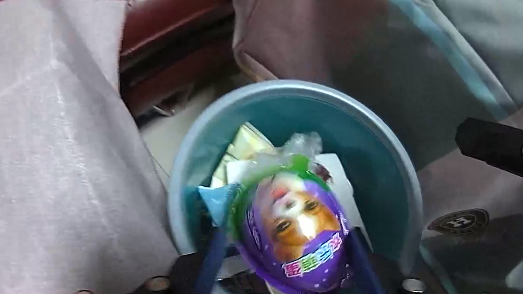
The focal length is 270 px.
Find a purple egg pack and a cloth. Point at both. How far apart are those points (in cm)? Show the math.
Purple egg pack: at (292, 230), depth ≈ 10.5 cm
Cloth: at (479, 0), depth ≈ 16.4 cm
Gap in the image plane ≈ 25.6 cm
Depth gap = 16.4 - 10.5 = 5.9 cm
Distance = sqrt(gap in the image plane^2 + depth gap^2) = sqrt(25.6^2 + 5.9^2) = 26.3 cm
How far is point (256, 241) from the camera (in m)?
0.111
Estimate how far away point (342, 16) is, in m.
0.257
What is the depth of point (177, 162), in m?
0.206
